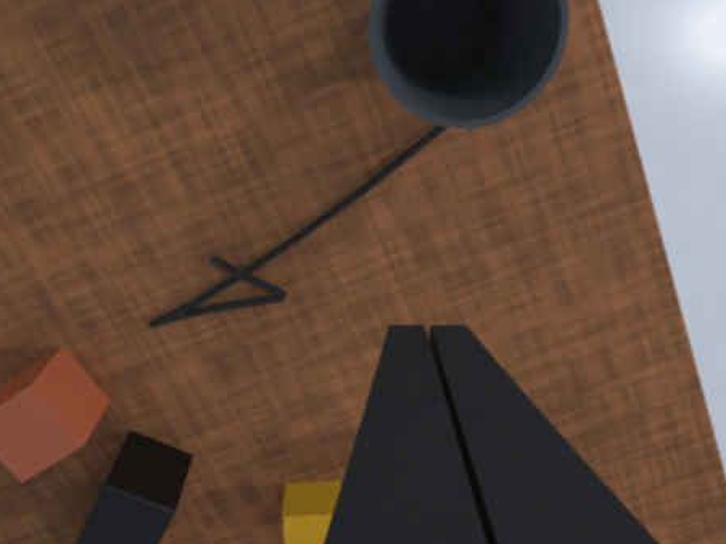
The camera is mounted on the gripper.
<question>Not the pixel distance, the real one: how far is the cup at pixel <469, 23> from the cube at pixel <41, 416>? Use centimetres. Return JSON.</question>
<answer>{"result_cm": 29.5}</answer>
<question>need distance the surface at <649, 449> to the block at pixel <308, 515>
Use centimetres. Return JSON.</question>
<answer>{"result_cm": 21.5}</answer>
<question>With the cup at pixel <469, 23> as zero, what's the depth of the block at pixel <308, 515>? Use centimetres. Return JSON.</question>
<answer>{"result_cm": 7.5}</answer>
<question>The surface at <329, 147> closer than 50 cm to the lens? Return JSON.</question>
<answer>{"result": true}</answer>
<question>Length of the straight line joining the surface at <329, 147> and the surface at <466, 155>? Use centimetres. Return JSON.</question>
<answer>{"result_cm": 7.3}</answer>
<question>whats closer to the camera the surface at <132, 185> or the surface at <649, 449>
Return JSON.</question>
<answer>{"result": "surface at <132, 185>"}</answer>
<question>For this image, determine the depth of the cube at pixel <41, 416>. Use centimetres. Return JSON.</question>
<answer>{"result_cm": 34.5}</answer>
